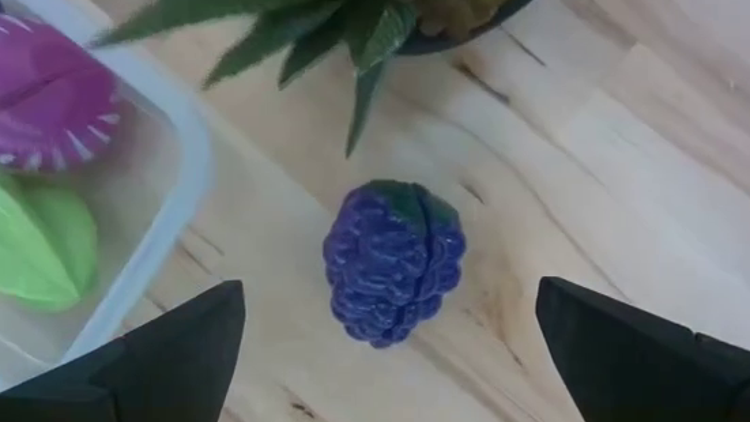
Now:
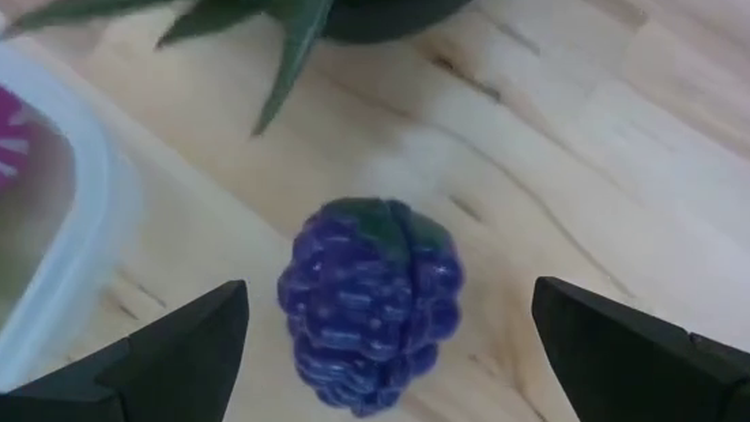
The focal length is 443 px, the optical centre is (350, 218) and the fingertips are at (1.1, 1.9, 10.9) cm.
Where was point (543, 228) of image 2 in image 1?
[534, 212]
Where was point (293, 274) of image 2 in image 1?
[336, 236]
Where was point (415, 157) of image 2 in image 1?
[433, 145]
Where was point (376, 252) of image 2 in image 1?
[402, 224]
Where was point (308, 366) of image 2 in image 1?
[343, 306]
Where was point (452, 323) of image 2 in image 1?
[454, 281]
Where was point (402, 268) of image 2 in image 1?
[421, 237]
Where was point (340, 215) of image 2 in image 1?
[376, 194]
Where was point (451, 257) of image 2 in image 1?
[457, 231]
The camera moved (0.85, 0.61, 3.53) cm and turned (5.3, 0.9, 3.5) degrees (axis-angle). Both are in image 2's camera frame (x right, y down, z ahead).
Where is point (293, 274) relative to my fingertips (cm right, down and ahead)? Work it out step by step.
Match in image 1: (336, 236)
Lens distortion: small
With the camera's turn undone = (336, 236) rotated by (-5.3, -0.9, -3.5) degrees = (331, 278)
Parallax in x = 331 - 293 = 38 px
Pixels from centre = 331 - 350 = -19 px
Depth = (focal length * move right - pixels from centre * move ahead) / parallax = (443 * 0.85 - (-19) * 3.53) / 38 = (376.55 - (-67.07)) / 38 = 443.62 / 38 = 11.7 cm
Right of the camera = (x - centre x) * depth / focal length = (293 - 350) * 11.7 / 443 = -1.5 cm
Down from the camera = (y - centre y) * depth / focal length = (274 - 218) * 11.7 / 443 = 1.5 cm
Offset = (right, down, depth) - fingertips = (-1.5, 1.5, 11.7) - (1.1, 1.9, 10.9) = (-2.6, -0.4, 0.8) cm
If I closed now, would that point be between the fingertips? maybe
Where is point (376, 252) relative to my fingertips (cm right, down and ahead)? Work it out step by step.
Match in image 1: (402, 224)
Lens distortion: small
With the camera's turn undone = (402, 224) rotated by (-5.3, -0.9, -3.5) degrees = (397, 262)
Parallax in x = 397 - 376 = 21 px
Pixels from centre = 397 - 350 = 47 px
Depth = (focal length * move right - pixels from centre * move ahead) / parallax = (443 * 0.85 - 47 * 3.53) / 21 = (376.55 - 165.91) / 21 = 210.64 / 21 = 10.0 cm
Right of the camera = (x - centre x) * depth / focal length = (376 - 350) * 10.0 / 443 = 0.6 cm
Down from the camera = (y - centre y) * depth / focal length = (252 - 218) * 10.0 / 443 = 0.8 cm
Offset = (right, down, depth) - fingertips = (0.6, 0.8, 10.0) - (1.1, 1.9, 10.9) = (-0.5, -1.1, -0.9) cm
If I closed now, would that point be between the fingertips? maybe
